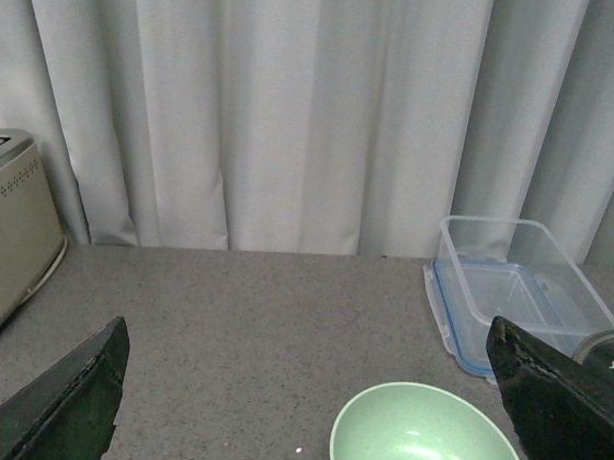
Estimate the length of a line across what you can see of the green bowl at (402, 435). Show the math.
Real size ≈ 13.0 cm
Edges: (331, 434), (503, 434)
Apparent size = 503 - 331 = 172 px
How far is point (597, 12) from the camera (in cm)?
48.0
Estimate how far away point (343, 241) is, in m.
0.628
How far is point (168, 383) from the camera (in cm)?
43.8
